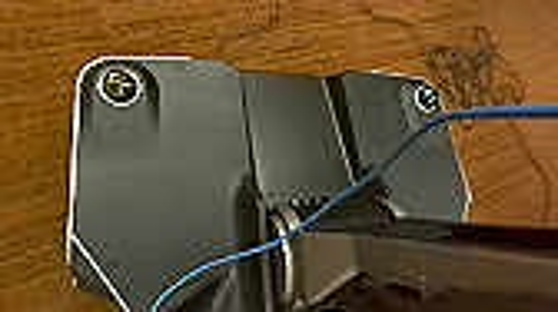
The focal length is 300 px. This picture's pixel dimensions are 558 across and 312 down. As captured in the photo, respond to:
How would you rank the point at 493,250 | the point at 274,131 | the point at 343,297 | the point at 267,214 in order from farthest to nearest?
the point at 274,131, the point at 267,214, the point at 343,297, the point at 493,250

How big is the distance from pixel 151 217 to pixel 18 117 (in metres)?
0.440

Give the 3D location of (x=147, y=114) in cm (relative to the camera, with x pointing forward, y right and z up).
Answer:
(41.5, -18.0, 5.8)

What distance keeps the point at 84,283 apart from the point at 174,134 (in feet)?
0.693

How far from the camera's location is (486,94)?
981 mm

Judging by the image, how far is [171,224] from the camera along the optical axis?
386 mm

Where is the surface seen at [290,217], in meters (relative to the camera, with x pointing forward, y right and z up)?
(0.352, 0.014, -0.072)

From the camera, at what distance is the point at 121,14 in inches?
26.39

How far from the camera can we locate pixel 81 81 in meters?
0.397

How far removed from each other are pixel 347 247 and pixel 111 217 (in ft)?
0.934

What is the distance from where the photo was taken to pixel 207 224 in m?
0.396

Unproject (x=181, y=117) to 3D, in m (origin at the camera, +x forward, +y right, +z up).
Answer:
(0.428, -0.139, 0.055)

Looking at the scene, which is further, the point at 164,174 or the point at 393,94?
the point at 393,94

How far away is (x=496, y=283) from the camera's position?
0.161m

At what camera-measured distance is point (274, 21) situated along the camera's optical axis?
2.830 feet

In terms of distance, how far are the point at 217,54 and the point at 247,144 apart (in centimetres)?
43.3

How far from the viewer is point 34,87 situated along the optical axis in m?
0.631

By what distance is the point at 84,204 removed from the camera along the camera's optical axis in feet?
1.201

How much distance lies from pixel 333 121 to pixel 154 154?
314 millimetres

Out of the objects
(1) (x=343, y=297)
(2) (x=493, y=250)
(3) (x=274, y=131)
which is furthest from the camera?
(3) (x=274, y=131)

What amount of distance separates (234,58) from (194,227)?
1.596 ft

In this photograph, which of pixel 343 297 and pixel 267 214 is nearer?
pixel 343 297
